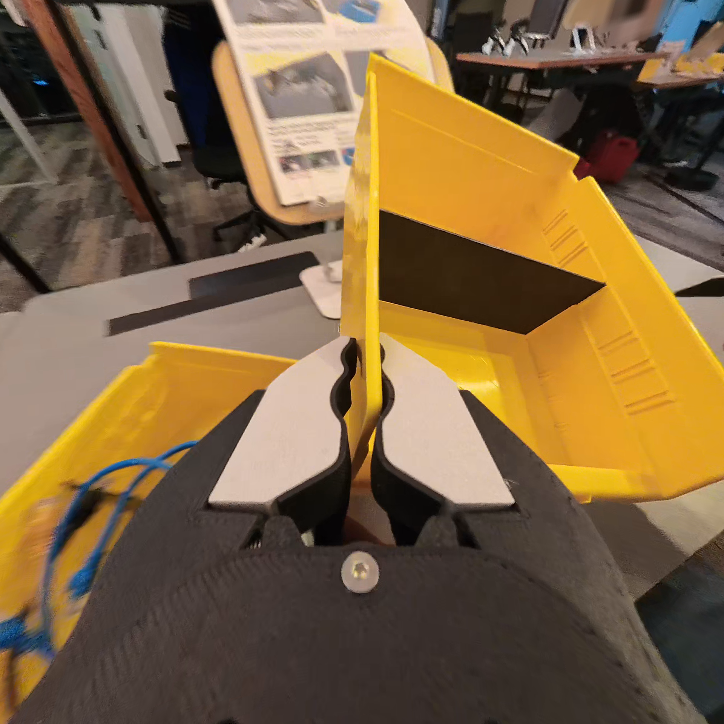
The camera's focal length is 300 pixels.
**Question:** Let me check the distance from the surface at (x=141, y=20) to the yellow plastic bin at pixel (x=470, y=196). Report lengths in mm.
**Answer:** Around 4280 millimetres.

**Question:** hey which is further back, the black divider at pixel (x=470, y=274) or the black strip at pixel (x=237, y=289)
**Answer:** I think the black strip.

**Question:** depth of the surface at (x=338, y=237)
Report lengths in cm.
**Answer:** The camera is 70.4 centimetres from the surface at (x=338, y=237).

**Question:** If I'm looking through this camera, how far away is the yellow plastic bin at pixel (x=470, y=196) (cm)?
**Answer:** Roughly 30.3 centimetres from the viewpoint.

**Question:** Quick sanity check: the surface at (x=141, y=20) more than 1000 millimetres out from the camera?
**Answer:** yes

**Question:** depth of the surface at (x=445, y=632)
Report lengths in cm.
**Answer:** It's 4.3 centimetres away.

